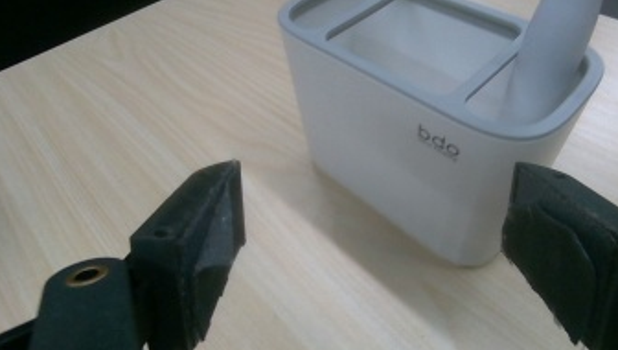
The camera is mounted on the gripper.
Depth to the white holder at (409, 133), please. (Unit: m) 0.174 m
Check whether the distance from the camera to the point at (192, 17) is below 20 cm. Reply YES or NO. NO
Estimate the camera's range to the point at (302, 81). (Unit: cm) 22.1 cm
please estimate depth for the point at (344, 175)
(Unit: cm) 25.7 cm
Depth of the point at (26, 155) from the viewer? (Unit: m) 0.336 m
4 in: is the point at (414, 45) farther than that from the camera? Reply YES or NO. YES
